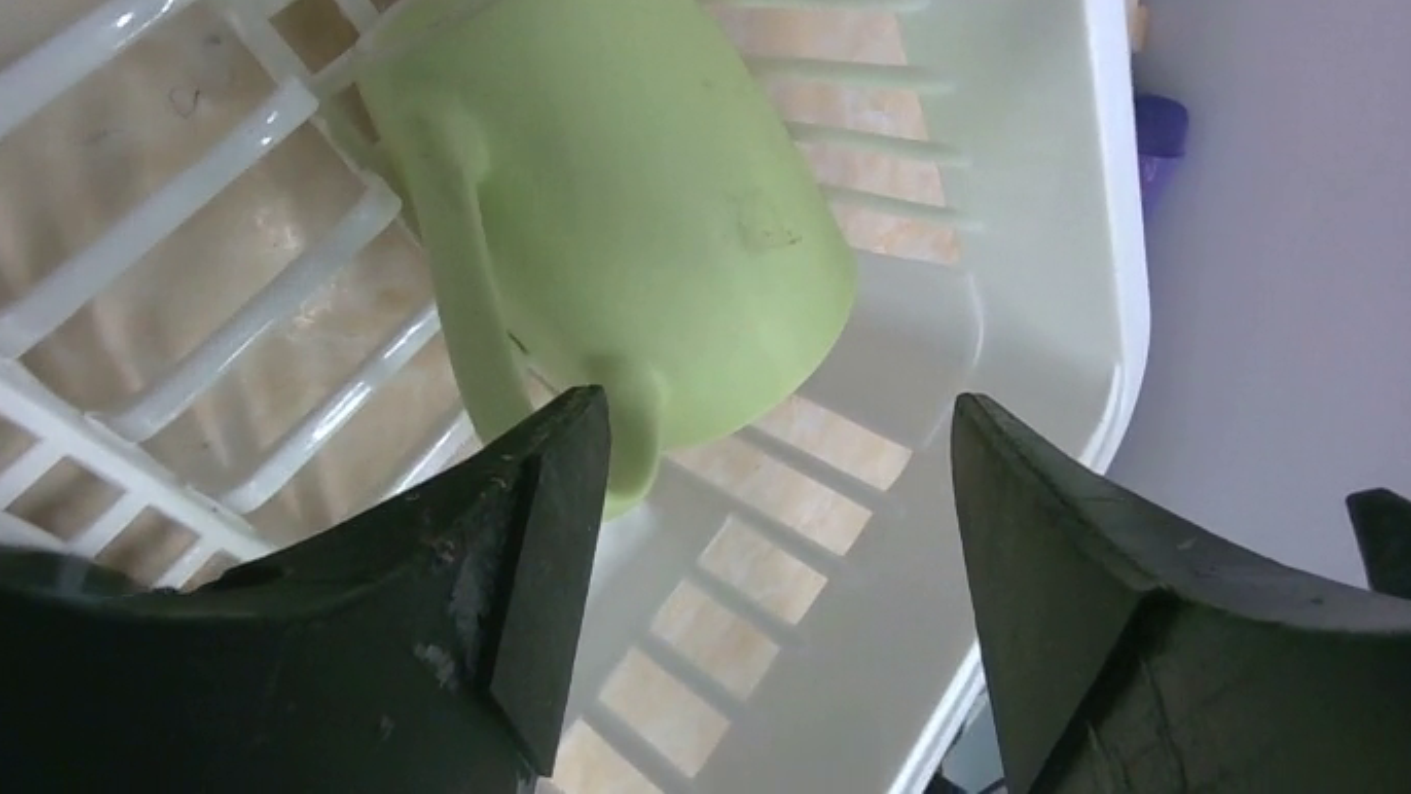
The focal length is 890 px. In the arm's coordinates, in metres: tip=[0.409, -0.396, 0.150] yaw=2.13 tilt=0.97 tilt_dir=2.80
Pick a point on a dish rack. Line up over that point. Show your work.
Dish rack: pixel (101, 33)
Where the gripper would land: (586, 342)
Gap right in the picture ~ -0.066 m
Gap up in the picture ~ 0.062 m
Picture right, in the arm's axes = (cos(yaw), sin(yaw)) = (cos(2.13), sin(2.13)) = (-0.531, 0.848)
Picture up, in the arm's axes = (-sin(yaw), cos(yaw)) = (-0.848, -0.531)
Move = gap right * picture right + gap up * picture up = -0.066 * (-0.531, 0.848) + 0.062 * (-0.848, -0.531) = (-0.018, -0.089) m
Goal = tip + move = (0.409, -0.396) + (-0.018, -0.089) = (0.391, -0.485) m
Distance to move = sqrt((-0.018)**2 + (-0.089)**2) = 0.091 m
Already lined up (within 0.02 m)? 0.091 >= 0.02, so no
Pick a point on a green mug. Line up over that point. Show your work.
Green mug: pixel (640, 258)
Where the gripper would land: (586, 342)
Gap right in the picture ~ 0.008 m
Gap up in the picture ~ 0.018 m
Picture right, in the arm's axes = (cos(yaw), sin(yaw)) = (cos(2.13), sin(2.13)) = (-0.531, 0.848)
Picture up, in the arm's axes = (-sin(yaw), cos(yaw)) = (-0.848, -0.531)
Move = gap right * picture right + gap up * picture up = 0.008 * (-0.531, 0.848) + 0.018 * (-0.848, -0.531) = (-0.020, -0.003) m
Goal = tip + move = (0.409, -0.396) + (-0.020, -0.003) = (0.389, -0.399) m
Distance to move = sqrt((-0.020)**2 + (-0.003)**2) = 0.02022 m
Already lined up (within 0.02 m)? 0.02022 >= 0.02, so no
